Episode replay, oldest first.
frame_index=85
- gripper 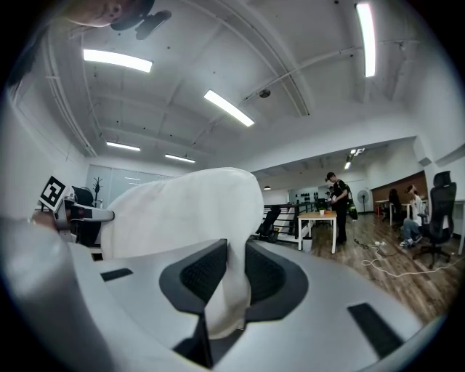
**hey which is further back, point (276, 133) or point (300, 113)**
Point (276, 133).

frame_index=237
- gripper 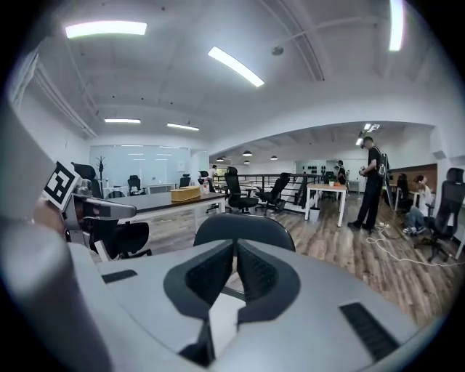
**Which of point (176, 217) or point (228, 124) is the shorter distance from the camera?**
Point (176, 217).

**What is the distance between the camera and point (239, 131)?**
3.73 meters.

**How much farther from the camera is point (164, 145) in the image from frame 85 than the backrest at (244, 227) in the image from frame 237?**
3.65 meters.

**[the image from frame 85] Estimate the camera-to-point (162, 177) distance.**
4.31 meters.

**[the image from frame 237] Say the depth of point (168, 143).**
4.12 meters.

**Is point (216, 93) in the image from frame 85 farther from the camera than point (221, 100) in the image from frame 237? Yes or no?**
No.

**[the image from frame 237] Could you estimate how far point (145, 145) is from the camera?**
3.56 meters.

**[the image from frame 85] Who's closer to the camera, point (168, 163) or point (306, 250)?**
Point (306, 250).

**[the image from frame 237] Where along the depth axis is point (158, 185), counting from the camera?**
3.48 meters.

